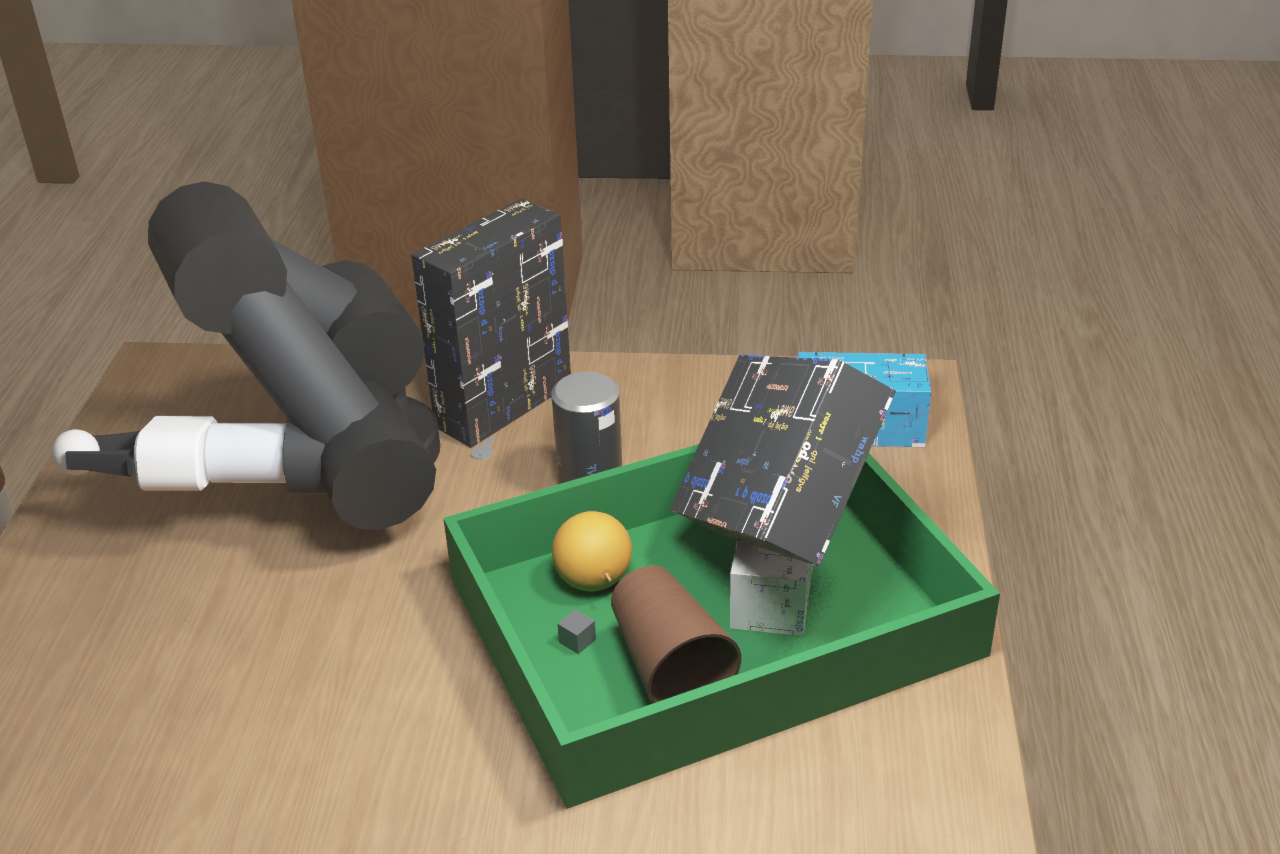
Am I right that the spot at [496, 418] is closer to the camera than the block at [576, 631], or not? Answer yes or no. No.
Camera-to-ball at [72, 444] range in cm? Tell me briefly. 139 centimetres or so.
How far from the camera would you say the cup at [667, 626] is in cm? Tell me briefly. Around 123 centimetres.
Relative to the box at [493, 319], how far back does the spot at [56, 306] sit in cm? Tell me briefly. 153 centimetres behind.
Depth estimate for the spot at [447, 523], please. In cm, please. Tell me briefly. 136 centimetres from the camera.
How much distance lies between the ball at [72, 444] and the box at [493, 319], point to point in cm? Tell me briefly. 42 centimetres or so.
